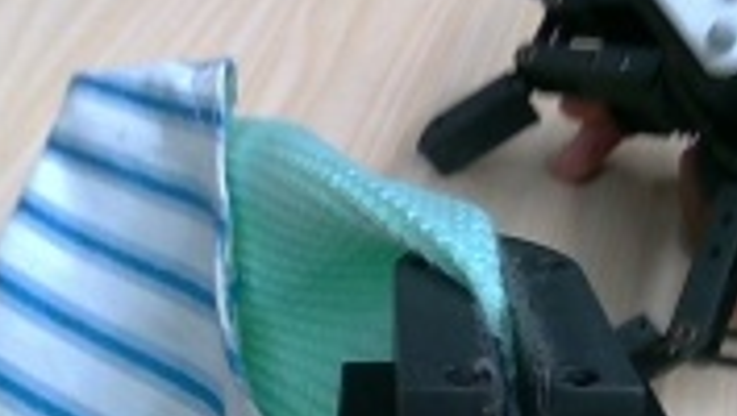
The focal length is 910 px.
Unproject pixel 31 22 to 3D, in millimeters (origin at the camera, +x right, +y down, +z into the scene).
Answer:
(-118, -65, 325)

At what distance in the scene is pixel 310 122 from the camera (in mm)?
324

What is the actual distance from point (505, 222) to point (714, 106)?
0.09 meters

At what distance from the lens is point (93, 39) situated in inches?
12.88

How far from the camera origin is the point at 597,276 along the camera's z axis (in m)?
0.30

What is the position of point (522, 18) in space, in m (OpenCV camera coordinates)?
(0.066, -0.080, 0.389)

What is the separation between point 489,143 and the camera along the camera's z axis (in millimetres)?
310

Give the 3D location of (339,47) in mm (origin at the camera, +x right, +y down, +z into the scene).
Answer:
(-11, -61, 352)

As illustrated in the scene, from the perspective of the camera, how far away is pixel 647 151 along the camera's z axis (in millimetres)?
350

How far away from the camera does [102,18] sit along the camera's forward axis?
33.5cm

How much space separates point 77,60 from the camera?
318mm

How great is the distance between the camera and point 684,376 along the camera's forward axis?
28.4cm

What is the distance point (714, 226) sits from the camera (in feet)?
0.79
